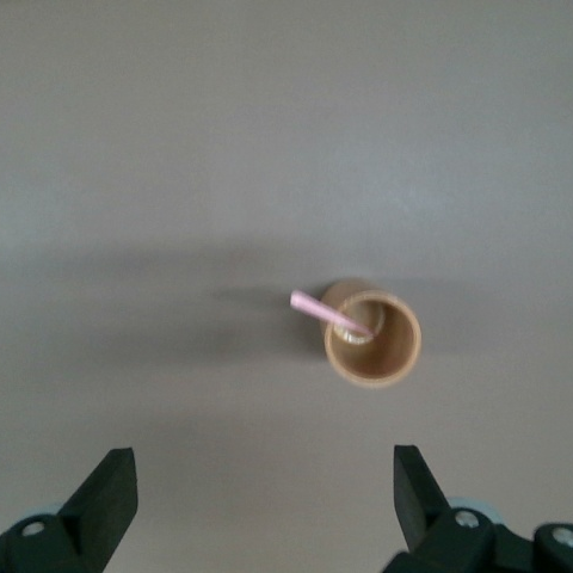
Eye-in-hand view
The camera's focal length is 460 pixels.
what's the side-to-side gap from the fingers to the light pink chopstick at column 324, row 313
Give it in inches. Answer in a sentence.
Relative to the jaws, the side-to-side position of the light pink chopstick at column 324, row 313 is 1.4 in to the right.
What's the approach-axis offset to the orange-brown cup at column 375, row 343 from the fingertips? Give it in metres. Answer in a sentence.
Along where the gripper points, the separation between its tips and the orange-brown cup at column 375, row 343 is 0.317 m.
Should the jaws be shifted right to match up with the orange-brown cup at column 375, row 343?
yes
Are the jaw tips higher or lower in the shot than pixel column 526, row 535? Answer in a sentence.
The jaw tips are higher in the shot.
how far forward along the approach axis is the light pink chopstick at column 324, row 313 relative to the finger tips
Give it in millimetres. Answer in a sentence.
The forward distance from the fingertips along the tool axis to the light pink chopstick at column 324, row 313 is 196 mm.
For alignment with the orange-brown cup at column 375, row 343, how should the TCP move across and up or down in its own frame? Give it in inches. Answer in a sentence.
The in-plane displacement from the gripper axis to the orange-brown cup at column 375, row 343 amounts to 3.8 in to the right and 1.4 in down.
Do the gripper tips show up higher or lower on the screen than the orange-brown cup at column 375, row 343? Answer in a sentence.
In the image, the gripper tips appear lower than the orange-brown cup at column 375, row 343.
